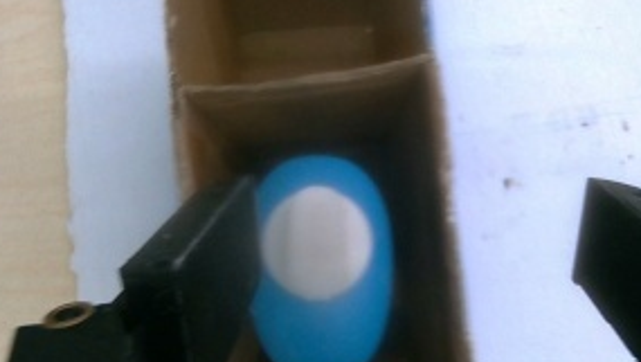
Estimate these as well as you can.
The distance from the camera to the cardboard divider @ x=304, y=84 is 18 cm.
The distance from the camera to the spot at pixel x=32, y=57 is 38 cm.
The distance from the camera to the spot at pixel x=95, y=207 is 35 cm.
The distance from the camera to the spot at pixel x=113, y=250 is 35 cm.
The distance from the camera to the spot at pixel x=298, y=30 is 36 cm.
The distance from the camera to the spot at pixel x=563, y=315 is 33 cm.
